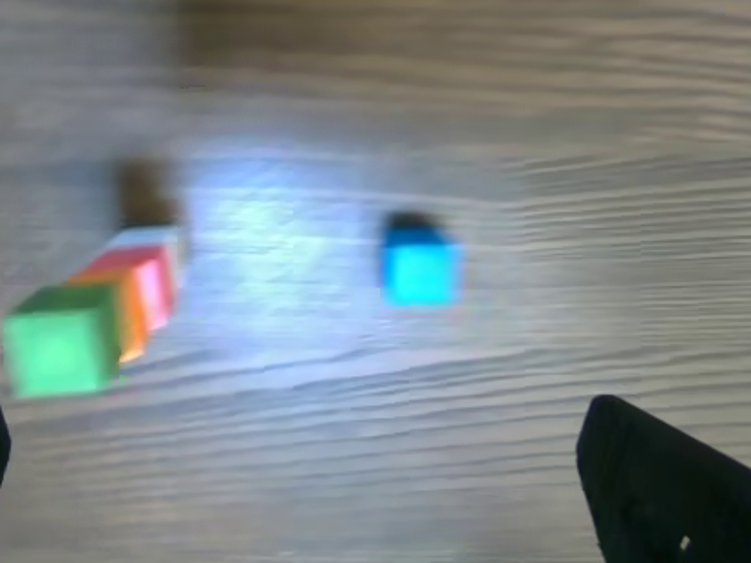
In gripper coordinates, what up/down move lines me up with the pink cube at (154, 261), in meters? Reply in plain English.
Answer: For the arm to point straight at the pink cube at (154, 261), its up/down shift in gripper coordinates is 0.039 meters down.
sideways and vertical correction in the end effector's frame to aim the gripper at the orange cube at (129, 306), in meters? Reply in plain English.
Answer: Aligning the claw with the orange cube at (129, 306) in the tool frame takes 0.055 meters to the left and 0.037 meters down.
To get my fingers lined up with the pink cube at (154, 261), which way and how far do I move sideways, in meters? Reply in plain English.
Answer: Compared with the fingertips, the pink cube at (154, 261) sits off to the side by 0.054 meters to the left.
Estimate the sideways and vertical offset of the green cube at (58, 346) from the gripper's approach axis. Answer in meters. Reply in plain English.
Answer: The alignment correction needed for the green cube at (58, 346) in the gripper's frame is 0.067 meters to the left and 0.031 meters down.
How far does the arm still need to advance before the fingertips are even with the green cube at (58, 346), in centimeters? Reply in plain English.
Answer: In the pointing direction, the distance still to close between the jaws and the green cube at (58, 346) is 6.0 centimeters.
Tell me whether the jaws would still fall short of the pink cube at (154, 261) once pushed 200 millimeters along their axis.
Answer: No
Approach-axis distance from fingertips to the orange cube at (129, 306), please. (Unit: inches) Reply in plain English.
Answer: The approach depth from the fingertips to the orange cube at (129, 306) is about 3.5 inches.
